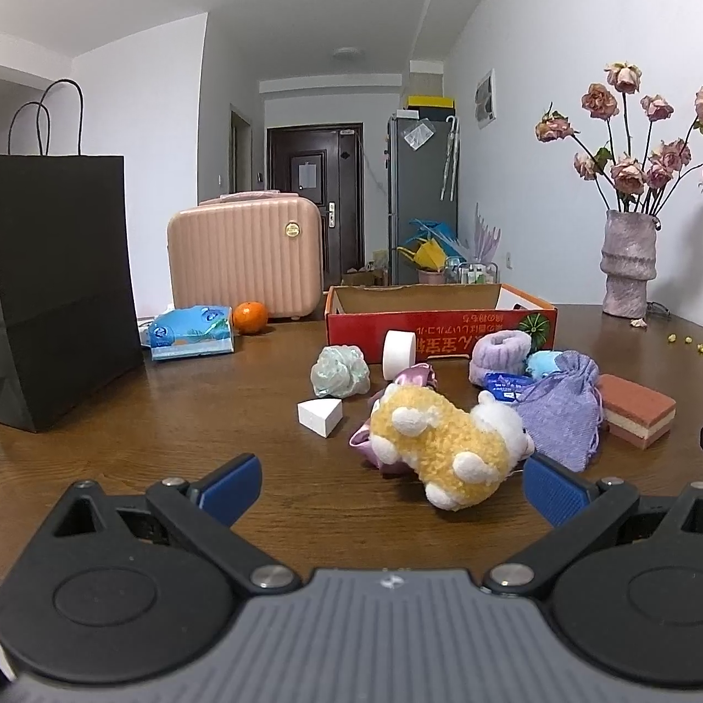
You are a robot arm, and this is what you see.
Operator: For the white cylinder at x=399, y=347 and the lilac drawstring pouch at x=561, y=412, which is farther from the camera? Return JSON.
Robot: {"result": "white cylinder"}
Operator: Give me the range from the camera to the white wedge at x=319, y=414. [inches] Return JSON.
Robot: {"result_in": 14.5}
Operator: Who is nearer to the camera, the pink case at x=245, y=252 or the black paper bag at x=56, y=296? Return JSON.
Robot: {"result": "black paper bag"}
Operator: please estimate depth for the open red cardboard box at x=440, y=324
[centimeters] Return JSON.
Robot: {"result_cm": 53.5}
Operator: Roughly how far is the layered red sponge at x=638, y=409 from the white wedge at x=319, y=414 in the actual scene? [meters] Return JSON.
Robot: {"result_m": 0.299}
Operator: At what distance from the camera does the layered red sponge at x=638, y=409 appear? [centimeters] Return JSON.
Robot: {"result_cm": 33.6}
